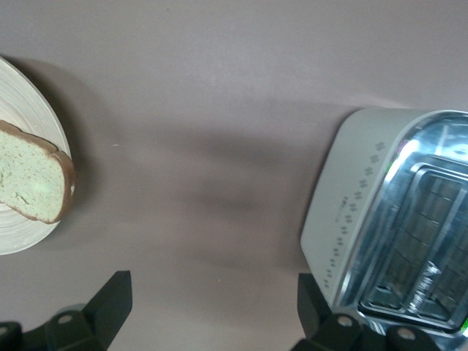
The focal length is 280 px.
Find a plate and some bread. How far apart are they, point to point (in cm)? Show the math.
Plate: at (25, 109), depth ≈ 38.8 cm
Bread: at (36, 171), depth ≈ 39.1 cm
Gap in the image plane ≈ 8.7 cm
Depth gap = 39.1 − 38.8 = 0.3 cm
Distance = √(gap in the image plane² + depth gap²) = √(8.7² + 0.3²) = 8.7 cm
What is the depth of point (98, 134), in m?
0.42
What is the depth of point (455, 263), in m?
0.30
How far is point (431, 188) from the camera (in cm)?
26.9
